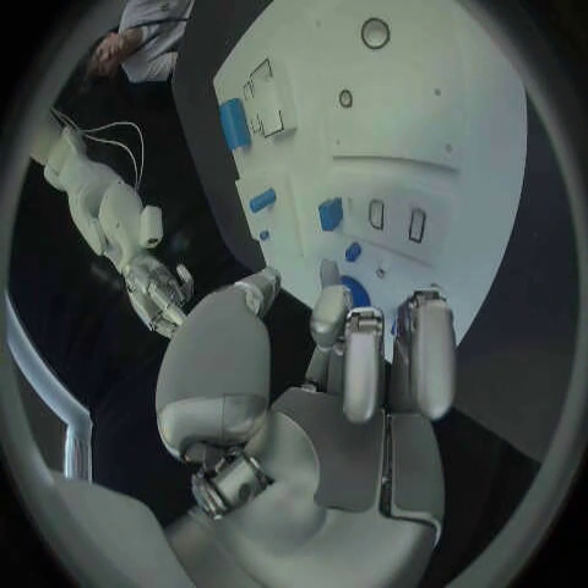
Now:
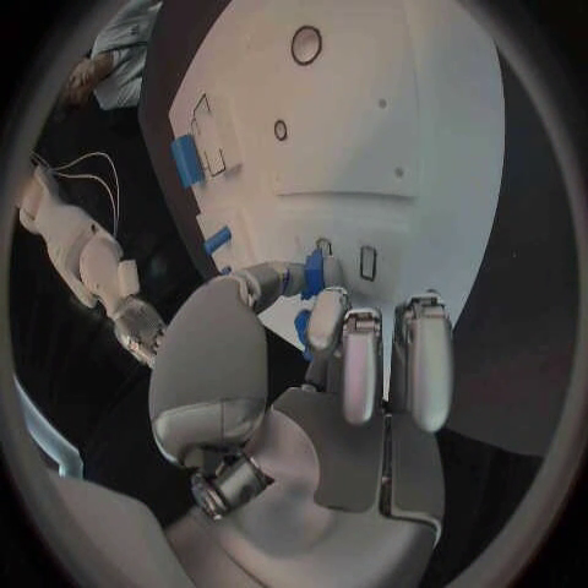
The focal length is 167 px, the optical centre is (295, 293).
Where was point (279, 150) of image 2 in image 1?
[343, 115]
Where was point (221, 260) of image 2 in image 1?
[258, 225]
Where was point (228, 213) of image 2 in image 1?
[275, 176]
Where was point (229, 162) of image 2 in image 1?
[287, 123]
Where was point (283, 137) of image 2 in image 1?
[348, 105]
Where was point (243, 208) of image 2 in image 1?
[292, 171]
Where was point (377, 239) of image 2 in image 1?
[427, 204]
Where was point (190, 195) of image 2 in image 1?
[231, 160]
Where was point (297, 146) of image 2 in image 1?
[361, 114]
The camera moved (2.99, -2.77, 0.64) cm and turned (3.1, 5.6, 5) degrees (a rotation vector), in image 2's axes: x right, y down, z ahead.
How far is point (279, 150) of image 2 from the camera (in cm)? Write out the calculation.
In image 1: (343, 115)
Lens distortion: too large to triangulate
Depth ≈ 10.6 cm
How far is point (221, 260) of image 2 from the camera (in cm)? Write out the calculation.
In image 1: (258, 225)
Lens distortion: too large to triangulate
Depth ≈ 27.1 cm
